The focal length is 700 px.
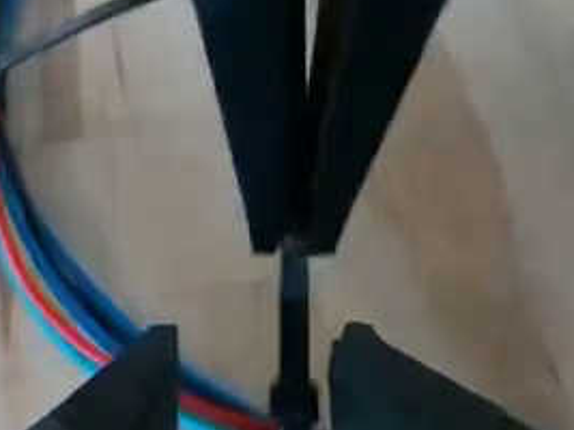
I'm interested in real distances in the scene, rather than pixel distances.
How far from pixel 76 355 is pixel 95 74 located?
2.91 inches

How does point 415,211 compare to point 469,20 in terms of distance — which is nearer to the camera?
point 415,211

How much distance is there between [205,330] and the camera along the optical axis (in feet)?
0.44

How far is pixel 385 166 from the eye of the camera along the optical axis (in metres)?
0.16

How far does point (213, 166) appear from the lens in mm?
155

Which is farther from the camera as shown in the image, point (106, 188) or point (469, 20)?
point (469, 20)

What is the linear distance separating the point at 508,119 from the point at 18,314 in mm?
118

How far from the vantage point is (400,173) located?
0.521 feet

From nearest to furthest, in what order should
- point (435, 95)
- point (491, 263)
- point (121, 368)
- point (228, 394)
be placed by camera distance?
1. point (121, 368)
2. point (228, 394)
3. point (491, 263)
4. point (435, 95)

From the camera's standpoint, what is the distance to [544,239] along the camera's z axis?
0.15m

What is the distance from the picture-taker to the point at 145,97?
16.5 centimetres

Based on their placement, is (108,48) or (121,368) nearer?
(121,368)

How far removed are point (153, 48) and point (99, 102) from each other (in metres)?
0.02

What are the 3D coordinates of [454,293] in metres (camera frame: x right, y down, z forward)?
(0.032, 0.016, 0.143)

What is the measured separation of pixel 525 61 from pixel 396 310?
7.8 cm

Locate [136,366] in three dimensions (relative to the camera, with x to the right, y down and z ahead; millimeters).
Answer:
(-19, 19, 85)

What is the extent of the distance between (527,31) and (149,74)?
0.10 meters

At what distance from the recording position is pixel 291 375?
4.60 inches

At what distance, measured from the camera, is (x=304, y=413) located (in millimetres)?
115

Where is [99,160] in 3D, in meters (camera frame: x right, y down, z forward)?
(-0.042, -0.012, 0.154)

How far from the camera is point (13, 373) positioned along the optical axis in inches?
4.92

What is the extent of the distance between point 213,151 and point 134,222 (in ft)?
0.08

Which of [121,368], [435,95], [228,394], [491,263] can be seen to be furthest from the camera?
[435,95]
